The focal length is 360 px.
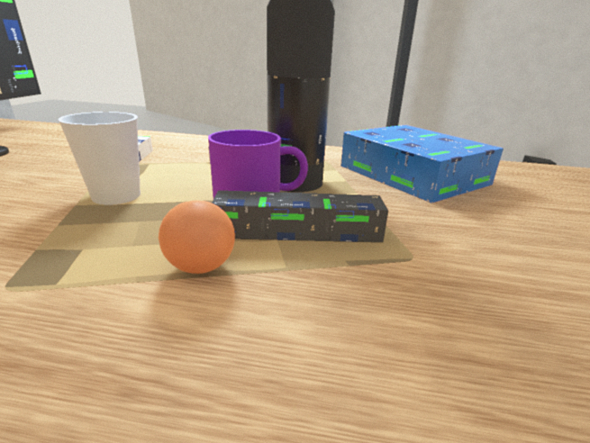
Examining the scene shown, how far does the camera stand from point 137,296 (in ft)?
0.995

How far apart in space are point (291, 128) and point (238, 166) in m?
0.108

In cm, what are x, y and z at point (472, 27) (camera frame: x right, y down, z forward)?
(112.5, -122.6, 231.4)

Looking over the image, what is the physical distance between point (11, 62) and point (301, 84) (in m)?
0.649

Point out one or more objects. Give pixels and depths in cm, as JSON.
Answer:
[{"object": "ball", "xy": [196, 237], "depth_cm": 29.9}, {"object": "cup", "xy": [105, 154], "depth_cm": 44.0}, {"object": "box", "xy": [421, 161], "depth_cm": 51.5}]

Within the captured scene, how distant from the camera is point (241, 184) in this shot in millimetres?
444

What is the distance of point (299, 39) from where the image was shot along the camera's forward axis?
451mm

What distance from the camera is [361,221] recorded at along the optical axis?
0.390 metres

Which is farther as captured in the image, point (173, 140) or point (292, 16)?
point (173, 140)

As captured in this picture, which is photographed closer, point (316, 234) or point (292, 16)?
point (316, 234)

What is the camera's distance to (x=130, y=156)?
46.2 centimetres

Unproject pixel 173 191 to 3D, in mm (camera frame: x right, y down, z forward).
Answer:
(-174, -43, 523)

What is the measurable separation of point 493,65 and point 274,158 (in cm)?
242.6

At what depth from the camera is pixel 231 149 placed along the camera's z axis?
1.401 ft

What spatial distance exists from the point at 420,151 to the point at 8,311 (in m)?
0.507

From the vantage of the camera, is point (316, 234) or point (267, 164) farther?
point (267, 164)

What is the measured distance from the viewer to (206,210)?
312 millimetres

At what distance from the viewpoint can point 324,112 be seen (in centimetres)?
50.8
